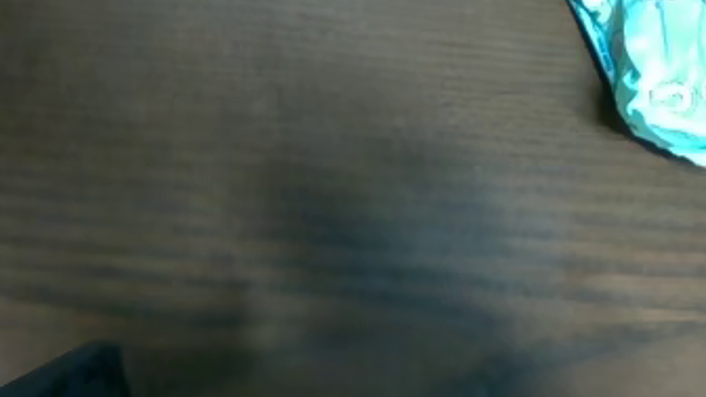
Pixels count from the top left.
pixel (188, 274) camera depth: 191 mm.
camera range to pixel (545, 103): 222 mm.
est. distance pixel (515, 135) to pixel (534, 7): 57 mm.
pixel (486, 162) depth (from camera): 212 mm.
